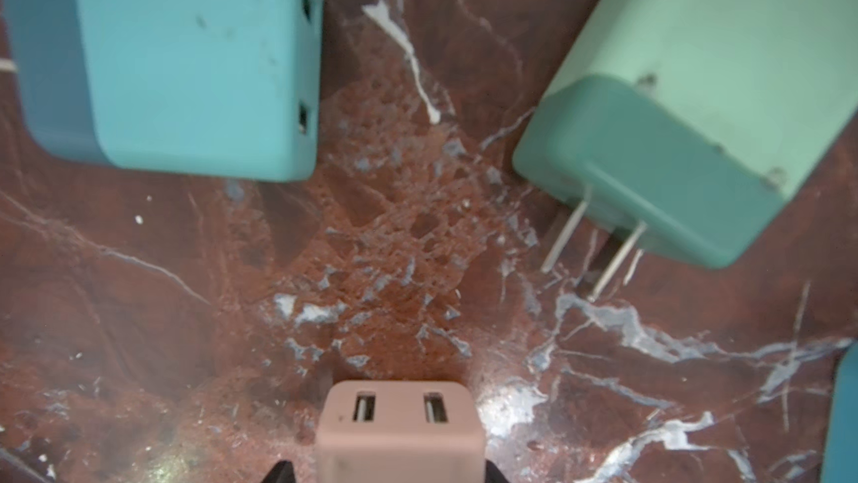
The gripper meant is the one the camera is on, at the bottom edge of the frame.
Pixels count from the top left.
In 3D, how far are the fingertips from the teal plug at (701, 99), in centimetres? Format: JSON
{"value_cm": 10.2}
